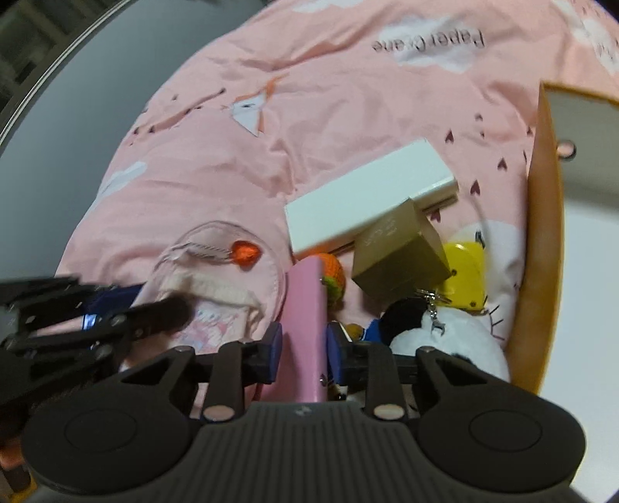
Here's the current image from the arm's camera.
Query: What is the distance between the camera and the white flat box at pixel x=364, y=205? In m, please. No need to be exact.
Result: Around 0.24m.
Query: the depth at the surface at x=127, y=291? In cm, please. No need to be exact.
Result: Roughly 16cm.
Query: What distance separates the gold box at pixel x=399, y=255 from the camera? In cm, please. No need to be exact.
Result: Looks like 18cm.
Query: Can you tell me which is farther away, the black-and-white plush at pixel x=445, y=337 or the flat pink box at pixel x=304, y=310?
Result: Probably the flat pink box.
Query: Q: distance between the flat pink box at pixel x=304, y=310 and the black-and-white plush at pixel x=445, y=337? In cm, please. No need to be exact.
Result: Around 8cm, point to point.
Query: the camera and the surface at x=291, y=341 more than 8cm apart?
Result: yes
